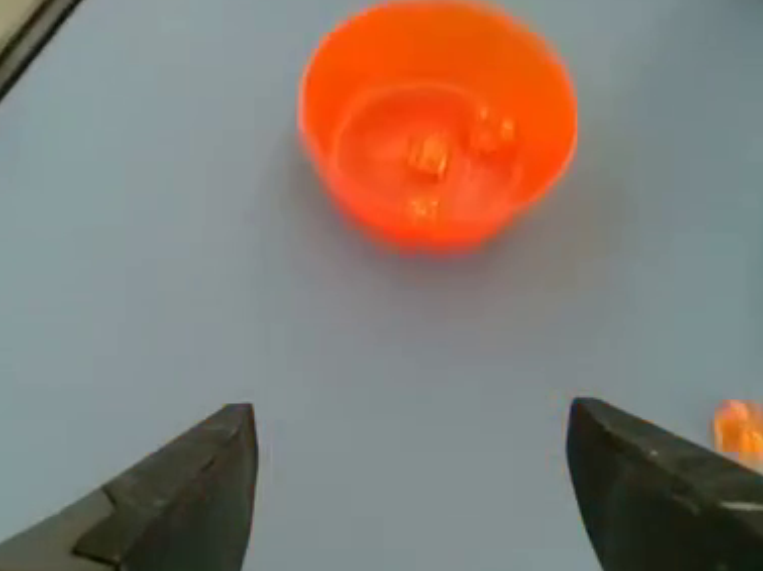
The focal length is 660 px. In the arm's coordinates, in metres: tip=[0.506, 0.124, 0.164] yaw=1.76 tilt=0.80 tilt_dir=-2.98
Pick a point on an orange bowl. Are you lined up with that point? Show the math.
Orange bowl: at (437, 113)
Going straight down, the gripper lands at: (364, 553)
Offset right in the image ≈ 0.037 m
Offset up in the image ≈ 0.205 m
Image right, in the arm's axes = (cos(yaw), sin(yaw)) = (cos(1.76), sin(1.76)) = (-0.188, 0.982)
Image up, in the arm's axes = (-sin(yaw), cos(yaw)) = (-0.982, -0.188)
Move = offset right × image right + offset up × image up = 0.037 × (-0.188, 0.982) + 0.205 × (-0.982, -0.188) = (-0.208, -0.002) m
New position = tip + move = (0.506, 0.124) + (-0.208, -0.002) = (0.298, 0.122) m
Distance to move = √((-0.208)² + (-0.002)²) = 0.208 m
Lined up (within 0.02 m)? 0.208 ≥ 0.02, so no
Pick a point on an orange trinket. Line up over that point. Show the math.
Orange trinket: at (741, 432)
Going straight down, the gripper lands at: (364, 553)
Offset right in the image ≈ 0.157 m
Offset up in the image ≈ 0.047 m
Image right, in the arm's axes = (cos(yaw), sin(yaw)) = (cos(1.76), sin(1.76)) = (-0.188, 0.982)
Image up, in the arm's axes = (-sin(yaw), cos(yaw)) = (-0.982, -0.188)
Move = offset right × image right + offset up × image up = 0.157 × (-0.188, 0.982) + 0.047 × (-0.982, -0.188) = (-0.076, 0.145) m
New position = tip + move = (0.506, 0.124) + (-0.076, 0.145) = (0.430, 0.269) m
Distance to move = √((-0.076)² + 0.145²) = 0.164 m
Lined up before moving (within 0.02 m)? 0.164 ≥ 0.02, so no
